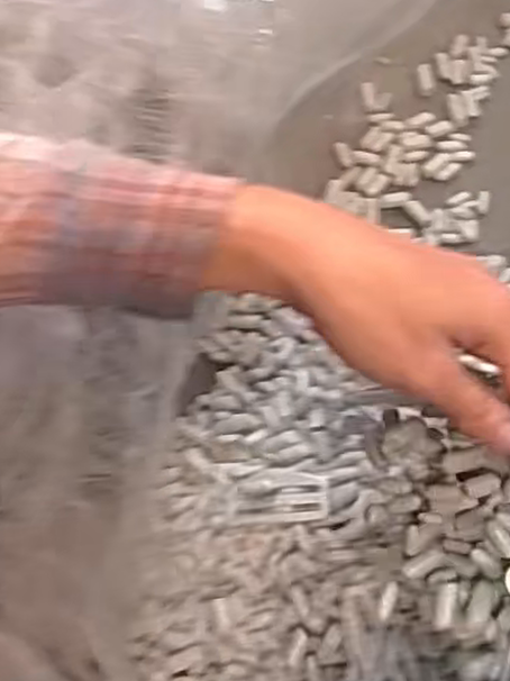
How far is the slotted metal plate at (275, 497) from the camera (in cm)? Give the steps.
Opposite edges: (237, 501), (329, 500)
Physical size ≈ 5.1 cm
Size in the image = √((329 - 237)² + (501 - 500)²) = 92 px
Focal length ≈ 820 px
Distance = focal length · physical size / size in the image = 820 · 5.1 / 92 = 45.5 cm
